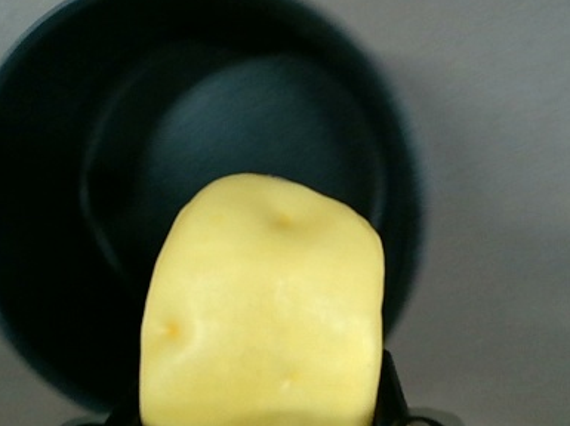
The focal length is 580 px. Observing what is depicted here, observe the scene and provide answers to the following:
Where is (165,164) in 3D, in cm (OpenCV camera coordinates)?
(-6.1, -2.5, 29.3)

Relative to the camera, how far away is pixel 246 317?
12.3 cm

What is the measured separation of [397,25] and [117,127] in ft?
0.49

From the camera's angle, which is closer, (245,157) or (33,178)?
(33,178)

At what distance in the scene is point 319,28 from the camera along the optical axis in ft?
0.63

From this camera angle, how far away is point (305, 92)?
10.94 inches

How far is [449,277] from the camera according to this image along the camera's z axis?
281 millimetres

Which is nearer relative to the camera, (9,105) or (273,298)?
(273,298)

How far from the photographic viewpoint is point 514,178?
271mm

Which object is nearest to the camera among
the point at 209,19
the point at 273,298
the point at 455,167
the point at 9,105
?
the point at 273,298

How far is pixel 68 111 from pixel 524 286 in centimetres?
23.4

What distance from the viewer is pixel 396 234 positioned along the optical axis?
260 millimetres

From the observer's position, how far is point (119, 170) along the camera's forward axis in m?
0.30

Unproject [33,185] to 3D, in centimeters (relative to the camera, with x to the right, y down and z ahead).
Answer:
(-11.3, -1.3, 26.2)

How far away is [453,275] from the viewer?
0.922ft

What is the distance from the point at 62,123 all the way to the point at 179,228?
16.6 cm

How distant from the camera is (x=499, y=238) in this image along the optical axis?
0.28 m

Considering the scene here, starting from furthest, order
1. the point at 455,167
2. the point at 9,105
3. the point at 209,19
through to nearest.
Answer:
the point at 455,167, the point at 209,19, the point at 9,105

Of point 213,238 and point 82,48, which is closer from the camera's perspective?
point 213,238

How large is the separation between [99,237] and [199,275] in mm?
192

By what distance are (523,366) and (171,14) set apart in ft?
0.77

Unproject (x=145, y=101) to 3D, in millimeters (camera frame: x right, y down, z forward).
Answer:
(-70, -57, 288)

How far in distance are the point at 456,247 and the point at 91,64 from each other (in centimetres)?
19.2
